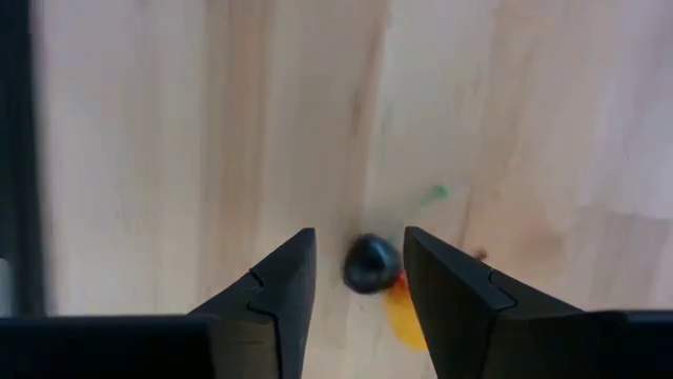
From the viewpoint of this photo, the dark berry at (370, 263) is 6 in away.
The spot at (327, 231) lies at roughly 6 in from the camera.
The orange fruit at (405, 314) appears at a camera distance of 6 in.
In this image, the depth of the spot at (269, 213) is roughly 6 in.
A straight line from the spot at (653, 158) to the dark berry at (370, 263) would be 5 in long.
